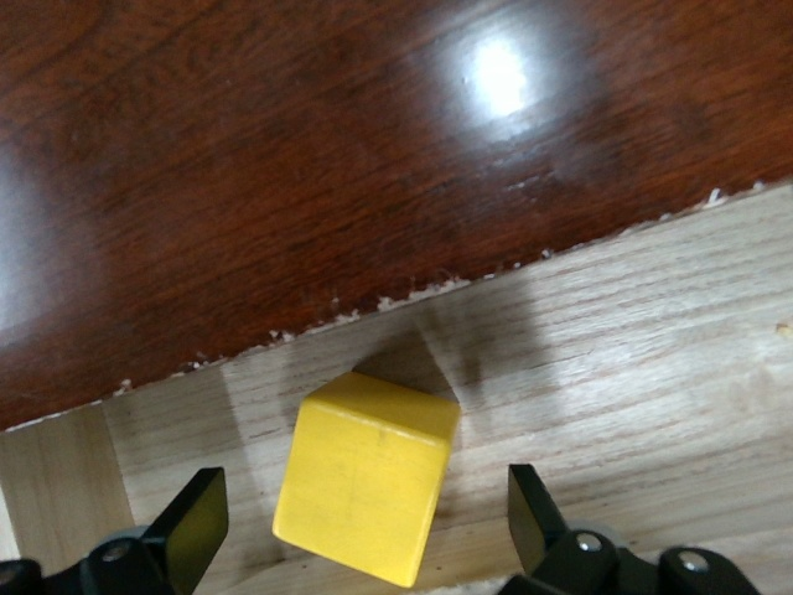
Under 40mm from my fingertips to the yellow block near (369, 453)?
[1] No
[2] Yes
2
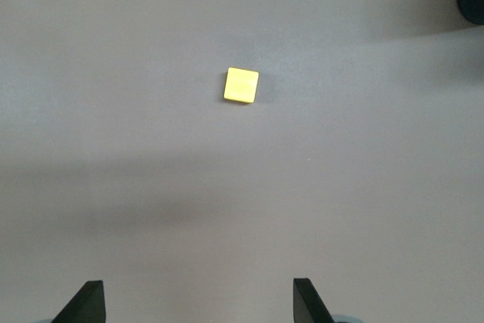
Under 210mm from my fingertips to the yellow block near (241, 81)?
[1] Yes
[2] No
2
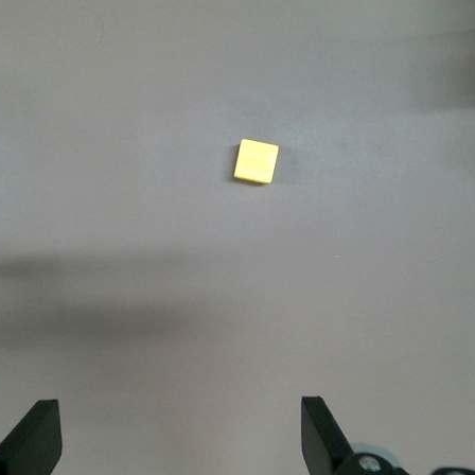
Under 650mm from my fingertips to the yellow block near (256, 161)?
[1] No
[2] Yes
2
